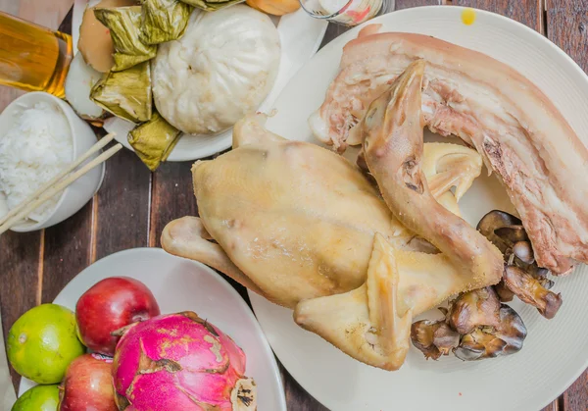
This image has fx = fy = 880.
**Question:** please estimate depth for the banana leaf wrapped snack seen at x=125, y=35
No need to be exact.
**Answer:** 705 millimetres.

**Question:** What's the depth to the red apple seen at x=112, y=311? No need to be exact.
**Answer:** 701 millimetres.

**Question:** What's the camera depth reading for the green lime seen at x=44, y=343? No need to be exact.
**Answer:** 729 millimetres.

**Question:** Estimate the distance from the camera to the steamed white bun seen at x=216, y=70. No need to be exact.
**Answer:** 691 millimetres.

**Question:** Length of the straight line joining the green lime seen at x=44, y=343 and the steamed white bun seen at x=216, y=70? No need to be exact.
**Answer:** 266 millimetres.

